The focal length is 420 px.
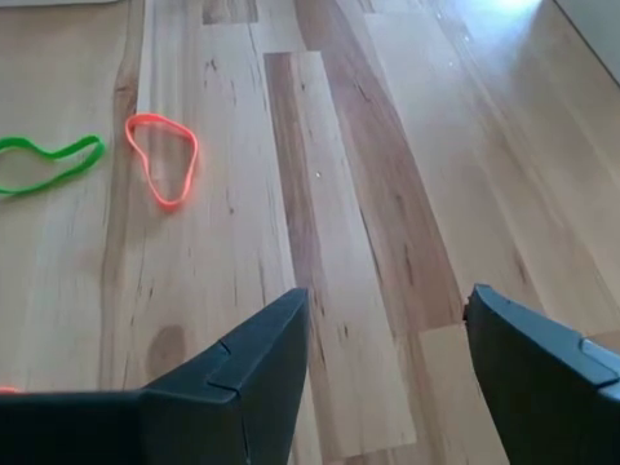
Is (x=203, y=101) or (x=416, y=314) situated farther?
(x=203, y=101)

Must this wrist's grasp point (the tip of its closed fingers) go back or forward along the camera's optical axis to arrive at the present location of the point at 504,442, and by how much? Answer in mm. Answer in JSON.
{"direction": "back", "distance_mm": 27}

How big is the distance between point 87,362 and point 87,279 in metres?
0.043

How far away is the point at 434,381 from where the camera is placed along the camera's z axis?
198 millimetres

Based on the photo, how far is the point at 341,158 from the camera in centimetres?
27.0

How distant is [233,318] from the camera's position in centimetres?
21.5

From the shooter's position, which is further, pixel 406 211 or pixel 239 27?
pixel 239 27

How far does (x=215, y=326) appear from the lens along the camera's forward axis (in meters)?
0.213

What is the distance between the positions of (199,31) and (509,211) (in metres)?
0.268

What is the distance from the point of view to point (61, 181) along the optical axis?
258 millimetres

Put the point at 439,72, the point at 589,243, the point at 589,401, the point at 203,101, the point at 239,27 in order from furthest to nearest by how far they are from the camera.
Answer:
the point at 239,27
the point at 439,72
the point at 203,101
the point at 589,243
the point at 589,401

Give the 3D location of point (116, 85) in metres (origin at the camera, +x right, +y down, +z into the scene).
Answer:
(-0.132, -0.101, 0.301)

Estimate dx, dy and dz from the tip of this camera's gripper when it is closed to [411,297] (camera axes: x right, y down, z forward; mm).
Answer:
(33, 16, 113)

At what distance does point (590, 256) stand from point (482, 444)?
0.431ft

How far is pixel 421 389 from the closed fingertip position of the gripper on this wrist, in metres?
0.110

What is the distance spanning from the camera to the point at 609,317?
0.213 metres

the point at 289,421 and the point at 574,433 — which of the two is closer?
the point at 574,433

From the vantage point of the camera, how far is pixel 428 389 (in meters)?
0.196

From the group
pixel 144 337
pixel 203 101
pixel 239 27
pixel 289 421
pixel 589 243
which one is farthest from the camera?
pixel 239 27

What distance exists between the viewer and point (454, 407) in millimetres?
191

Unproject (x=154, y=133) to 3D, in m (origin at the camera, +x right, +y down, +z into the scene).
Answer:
(-0.098, -0.063, 0.278)

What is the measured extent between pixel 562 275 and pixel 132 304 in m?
0.234

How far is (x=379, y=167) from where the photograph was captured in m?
0.266

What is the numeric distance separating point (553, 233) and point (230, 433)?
246mm

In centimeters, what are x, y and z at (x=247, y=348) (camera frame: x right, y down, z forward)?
(-1.0, 1.9, 7.1)

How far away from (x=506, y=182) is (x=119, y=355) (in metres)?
0.242

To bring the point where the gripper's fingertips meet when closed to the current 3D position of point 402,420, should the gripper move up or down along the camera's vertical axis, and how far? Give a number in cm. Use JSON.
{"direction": "down", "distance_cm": 6.8}
